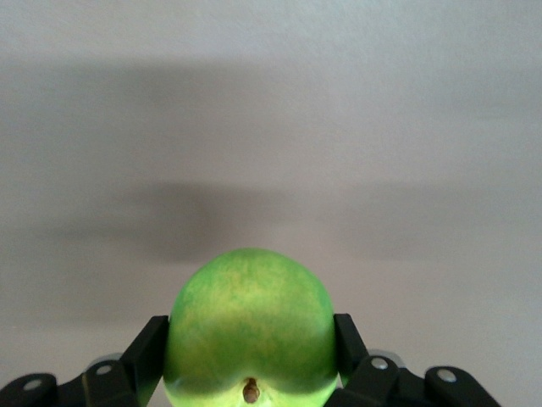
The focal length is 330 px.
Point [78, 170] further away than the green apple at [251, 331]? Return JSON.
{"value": true}
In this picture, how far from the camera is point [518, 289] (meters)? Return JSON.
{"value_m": 0.358}
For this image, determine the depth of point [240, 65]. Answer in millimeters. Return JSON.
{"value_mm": 247}
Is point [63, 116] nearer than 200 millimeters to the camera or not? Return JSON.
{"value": false}
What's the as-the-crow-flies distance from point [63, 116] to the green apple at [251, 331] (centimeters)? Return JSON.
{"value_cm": 23.8}
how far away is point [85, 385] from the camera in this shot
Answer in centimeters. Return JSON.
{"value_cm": 10.0}
